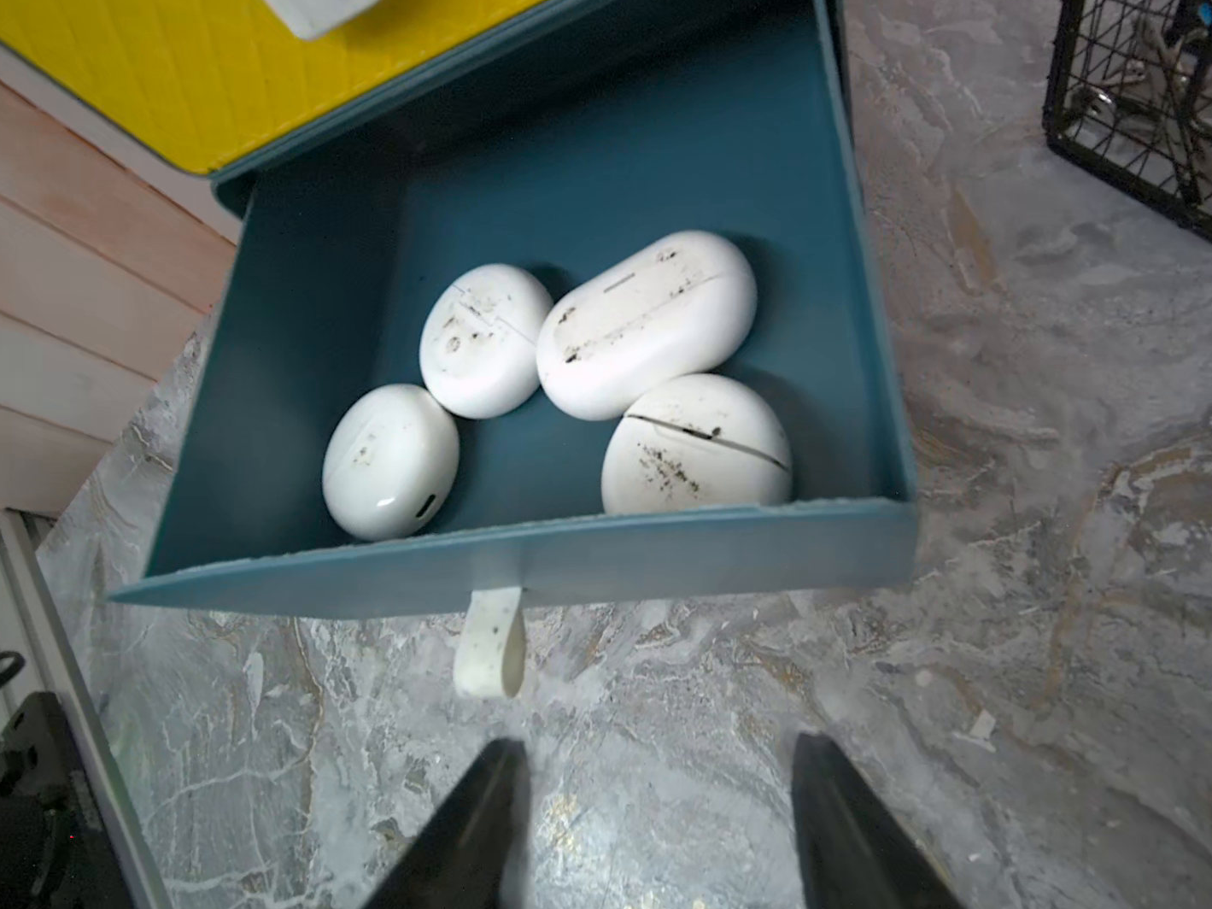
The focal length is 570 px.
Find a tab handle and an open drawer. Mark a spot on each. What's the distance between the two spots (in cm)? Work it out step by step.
Tab handle: at (490, 646), depth ≈ 12.6 cm
Open drawer: at (587, 554), depth ≈ 10.8 cm
Difference across the image ≈ 3.3 cm
Depth difference = 12.6 - 10.8 = 1.8 cm
Distance = sqrt(difference across the image^2 + depth difference^2) = sqrt(3.3^2 + 1.8^2) = 3.8 cm
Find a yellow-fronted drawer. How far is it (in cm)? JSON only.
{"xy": [146, 49], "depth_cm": 13.6}
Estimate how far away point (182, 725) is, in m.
0.32
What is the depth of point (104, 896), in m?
0.28
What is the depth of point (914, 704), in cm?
18.8
